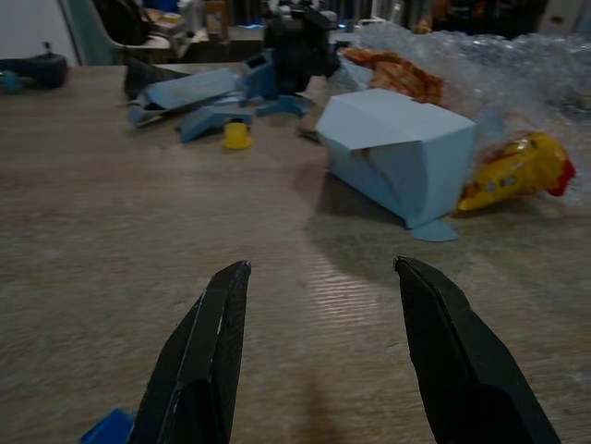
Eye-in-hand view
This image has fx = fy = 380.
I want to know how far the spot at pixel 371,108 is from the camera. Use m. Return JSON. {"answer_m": 0.244}
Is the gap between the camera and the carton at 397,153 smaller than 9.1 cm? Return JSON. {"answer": false}
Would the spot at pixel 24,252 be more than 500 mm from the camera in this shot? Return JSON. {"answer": false}
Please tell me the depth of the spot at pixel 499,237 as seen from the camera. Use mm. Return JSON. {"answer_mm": 233}
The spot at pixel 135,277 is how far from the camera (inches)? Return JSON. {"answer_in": 7.9}
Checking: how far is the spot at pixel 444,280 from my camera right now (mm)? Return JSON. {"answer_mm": 91}
